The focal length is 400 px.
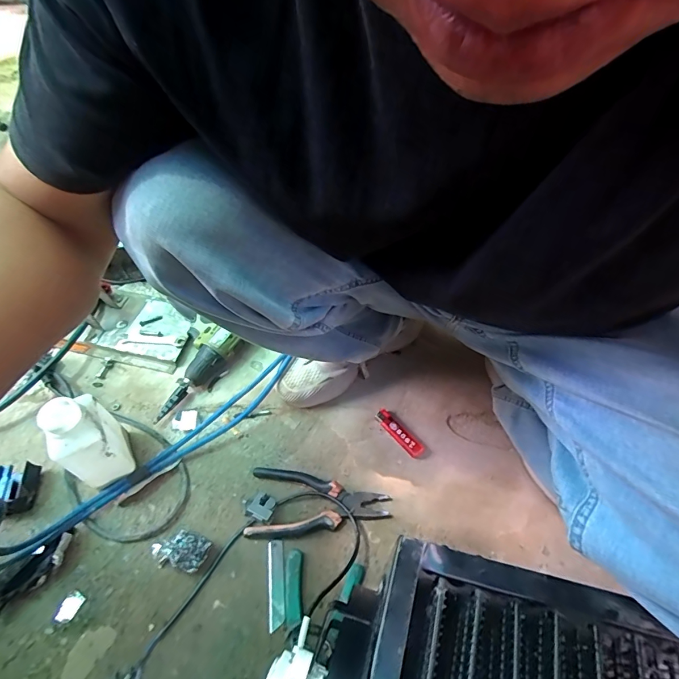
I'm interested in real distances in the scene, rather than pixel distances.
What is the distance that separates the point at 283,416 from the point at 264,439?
45 millimetres

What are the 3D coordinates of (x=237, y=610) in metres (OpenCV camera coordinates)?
(-0.122, 0.324, 0.477)

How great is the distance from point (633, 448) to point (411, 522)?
0.339m

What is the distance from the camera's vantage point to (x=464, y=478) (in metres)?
0.562

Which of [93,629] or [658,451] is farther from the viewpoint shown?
[93,629]

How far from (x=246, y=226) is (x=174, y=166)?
0.055 meters

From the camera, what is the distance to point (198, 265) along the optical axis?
26.7 cm

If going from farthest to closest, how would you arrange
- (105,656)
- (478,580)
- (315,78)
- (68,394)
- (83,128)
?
(68,394) → (105,656) → (478,580) → (83,128) → (315,78)

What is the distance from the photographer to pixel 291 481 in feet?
1.862

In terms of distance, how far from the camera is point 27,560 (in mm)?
487

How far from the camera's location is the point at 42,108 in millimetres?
224

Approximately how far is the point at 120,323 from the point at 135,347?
0.196 feet

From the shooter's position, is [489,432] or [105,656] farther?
[489,432]

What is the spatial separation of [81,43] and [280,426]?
51.0 centimetres

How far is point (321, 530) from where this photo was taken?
525mm

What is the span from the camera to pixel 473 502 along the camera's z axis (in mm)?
542

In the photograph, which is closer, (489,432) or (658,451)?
(658,451)

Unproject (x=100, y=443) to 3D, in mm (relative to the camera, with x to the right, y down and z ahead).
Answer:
(-297, 129, 495)

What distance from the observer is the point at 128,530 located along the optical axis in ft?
1.733

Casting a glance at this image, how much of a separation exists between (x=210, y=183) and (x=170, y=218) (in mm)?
34

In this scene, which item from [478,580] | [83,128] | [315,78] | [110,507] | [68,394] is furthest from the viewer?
[68,394]

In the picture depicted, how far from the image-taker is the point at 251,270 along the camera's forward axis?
0.290m

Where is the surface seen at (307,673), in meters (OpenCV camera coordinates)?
(-0.026, 0.271, 0.324)
